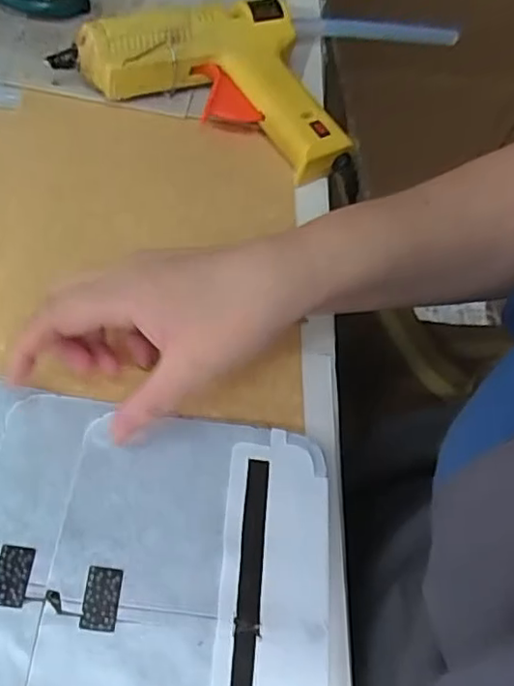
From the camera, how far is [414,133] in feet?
4.285

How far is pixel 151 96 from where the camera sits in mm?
463

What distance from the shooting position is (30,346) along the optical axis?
0.269m

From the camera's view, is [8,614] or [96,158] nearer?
[8,614]

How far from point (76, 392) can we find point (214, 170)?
21.4 cm

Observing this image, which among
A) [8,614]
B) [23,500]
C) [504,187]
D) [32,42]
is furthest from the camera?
[32,42]

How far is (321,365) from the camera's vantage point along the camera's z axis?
1.197 feet

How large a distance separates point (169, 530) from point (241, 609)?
0.165ft

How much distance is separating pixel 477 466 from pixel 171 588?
14.3cm

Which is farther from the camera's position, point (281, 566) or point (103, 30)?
point (103, 30)

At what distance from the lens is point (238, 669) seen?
24.9 cm

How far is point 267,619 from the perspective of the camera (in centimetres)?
26.4

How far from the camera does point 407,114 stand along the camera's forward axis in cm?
126.3

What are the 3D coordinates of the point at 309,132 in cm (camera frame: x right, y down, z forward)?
(3.2, -14.1, 44.5)

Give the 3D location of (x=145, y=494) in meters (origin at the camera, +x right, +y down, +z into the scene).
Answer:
(-0.057, 0.078, 0.288)

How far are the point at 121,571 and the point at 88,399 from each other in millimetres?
96

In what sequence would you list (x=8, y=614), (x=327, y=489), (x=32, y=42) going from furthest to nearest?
1. (x=32, y=42)
2. (x=327, y=489)
3. (x=8, y=614)

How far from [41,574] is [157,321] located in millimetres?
131

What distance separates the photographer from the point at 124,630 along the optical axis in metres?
0.245

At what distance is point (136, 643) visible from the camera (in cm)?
24.3

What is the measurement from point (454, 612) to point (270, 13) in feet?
1.437

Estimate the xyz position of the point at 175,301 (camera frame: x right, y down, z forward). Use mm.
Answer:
(-40, -18, 281)
